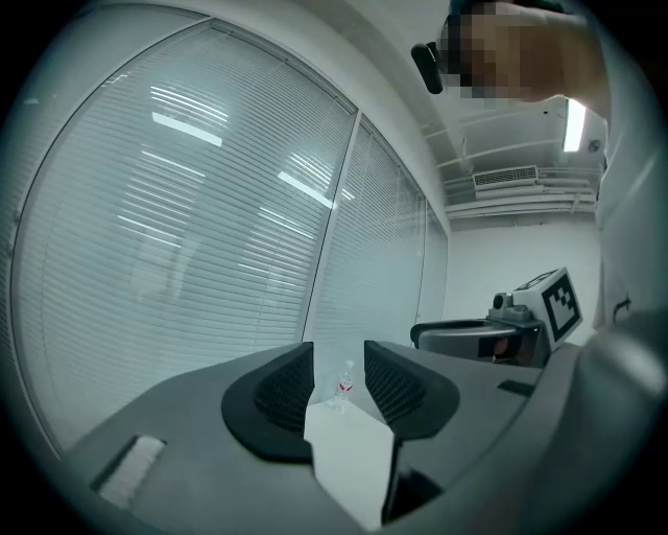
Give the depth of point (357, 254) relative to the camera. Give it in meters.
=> 0.778
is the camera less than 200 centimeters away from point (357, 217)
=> yes
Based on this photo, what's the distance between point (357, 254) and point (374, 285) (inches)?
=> 8.6
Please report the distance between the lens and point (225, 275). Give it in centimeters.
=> 41.1
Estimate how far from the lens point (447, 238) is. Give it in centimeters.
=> 214.8
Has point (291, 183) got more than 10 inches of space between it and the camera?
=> yes
